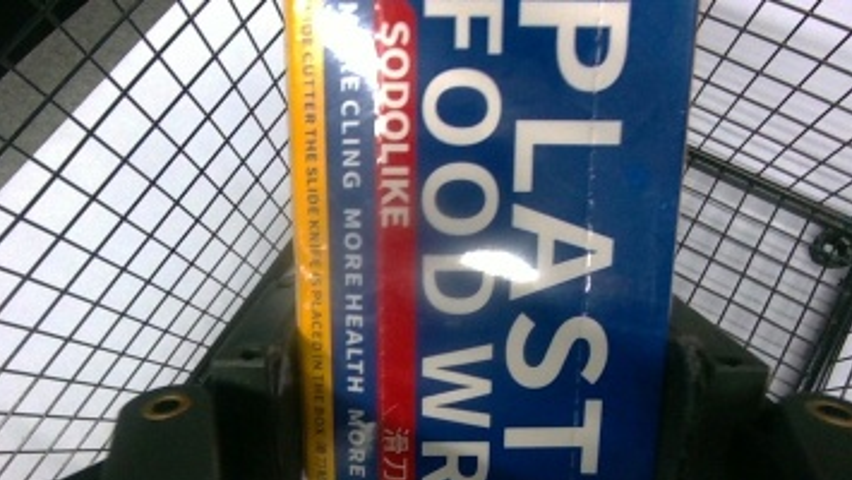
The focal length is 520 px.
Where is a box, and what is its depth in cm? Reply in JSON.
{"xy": [526, 241], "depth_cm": 6.0}
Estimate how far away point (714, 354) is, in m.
0.063
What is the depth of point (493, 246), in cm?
6.0
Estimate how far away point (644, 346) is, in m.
0.064
